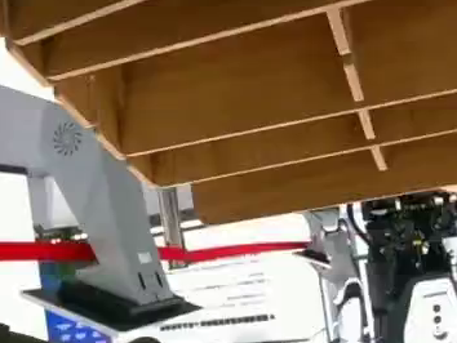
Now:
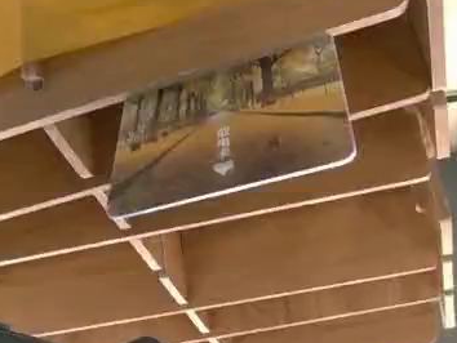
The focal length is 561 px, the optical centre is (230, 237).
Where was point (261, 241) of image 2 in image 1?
[453, 24]
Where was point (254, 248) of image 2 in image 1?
[445, 32]
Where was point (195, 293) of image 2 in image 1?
[372, 86]
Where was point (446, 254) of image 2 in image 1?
out of view
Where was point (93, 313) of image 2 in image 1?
[258, 111]
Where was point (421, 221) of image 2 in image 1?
out of view
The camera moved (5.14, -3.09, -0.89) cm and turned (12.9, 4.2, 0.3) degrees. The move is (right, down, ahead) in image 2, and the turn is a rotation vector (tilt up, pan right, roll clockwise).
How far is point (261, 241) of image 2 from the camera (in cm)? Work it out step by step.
In image 1: (453, 24)
Lens distortion: small
Without the rotation = (453, 24) rotated by (-12.9, -4.2, -0.3) degrees = (395, 162)
Shift in x = 395 - 261 = 134 px
Pixels from centre = 395 - 230 = 165 px
Depth = (focal length * move right - pixels from centre * move ahead) / shift = (561 * 5.14 - 165 * (-0.89)) / 134 = (2883.54 - (-146.85)) / 134 = 3030.39 / 134 = 22.6 cm
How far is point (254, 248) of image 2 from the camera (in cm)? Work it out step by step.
In image 1: (445, 32)
Lens distortion: small
Without the rotation = (445, 32) rotated by (-12.9, -4.2, -0.3) degrees = (388, 169)
Shift in x = 388 - 254 = 134 px
Pixels from centre = 388 - 230 = 158 px
Depth = (focal length * move right - pixels from centre * move ahead) / shift = (561 * 5.14 - 158 * (-0.89)) / 134 = (2883.54 - (-140.62)) / 134 = 3024.16 / 134 = 22.6 cm
